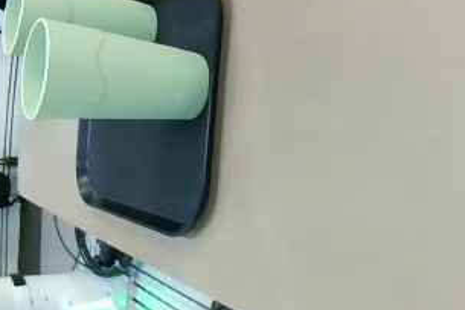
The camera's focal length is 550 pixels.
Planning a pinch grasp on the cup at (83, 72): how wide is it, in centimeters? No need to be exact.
7
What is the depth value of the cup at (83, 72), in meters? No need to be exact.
0.42
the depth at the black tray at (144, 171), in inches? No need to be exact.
24
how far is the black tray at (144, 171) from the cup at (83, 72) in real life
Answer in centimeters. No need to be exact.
21
